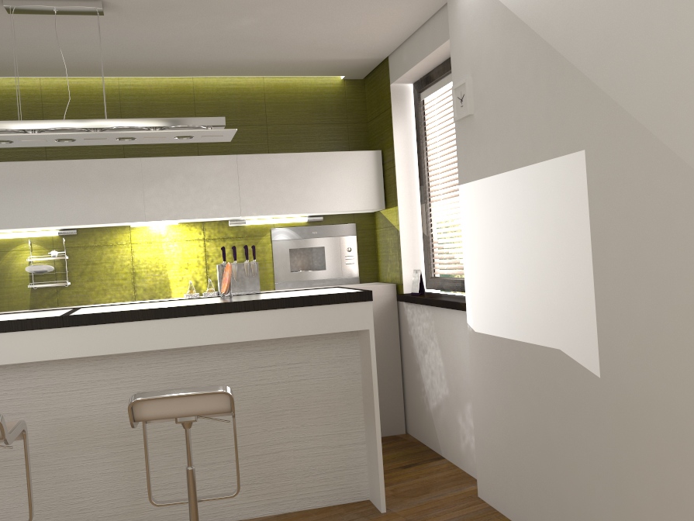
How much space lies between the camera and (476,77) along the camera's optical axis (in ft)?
11.0

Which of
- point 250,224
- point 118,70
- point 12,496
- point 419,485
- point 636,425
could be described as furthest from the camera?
point 250,224

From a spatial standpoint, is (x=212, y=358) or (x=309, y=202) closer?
(x=212, y=358)

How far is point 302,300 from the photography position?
133 inches

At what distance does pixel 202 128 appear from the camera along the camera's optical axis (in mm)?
3505

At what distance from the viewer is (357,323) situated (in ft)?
11.3

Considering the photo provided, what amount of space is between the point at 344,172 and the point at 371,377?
194 centimetres

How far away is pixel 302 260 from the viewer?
5216mm

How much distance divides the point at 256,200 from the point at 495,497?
8.27 feet

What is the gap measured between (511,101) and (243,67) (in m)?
2.37

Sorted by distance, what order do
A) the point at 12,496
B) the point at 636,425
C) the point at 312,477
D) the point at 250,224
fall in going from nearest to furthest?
the point at 636,425 → the point at 12,496 → the point at 312,477 → the point at 250,224

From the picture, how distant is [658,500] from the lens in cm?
229

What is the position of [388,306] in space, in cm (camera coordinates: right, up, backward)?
(29, -33, -492)

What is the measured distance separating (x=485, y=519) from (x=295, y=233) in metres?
2.60

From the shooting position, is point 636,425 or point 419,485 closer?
point 636,425

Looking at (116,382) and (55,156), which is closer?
(116,382)

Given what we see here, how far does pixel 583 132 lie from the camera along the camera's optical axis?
2.56 metres

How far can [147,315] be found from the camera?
10.4 ft

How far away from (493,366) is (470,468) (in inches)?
36.0

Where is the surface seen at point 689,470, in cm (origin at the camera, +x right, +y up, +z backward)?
(106, -65, -214)

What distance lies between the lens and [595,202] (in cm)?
251

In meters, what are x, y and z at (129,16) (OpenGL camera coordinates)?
(-1.16, 1.30, -3.66)

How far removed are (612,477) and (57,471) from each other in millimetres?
2486
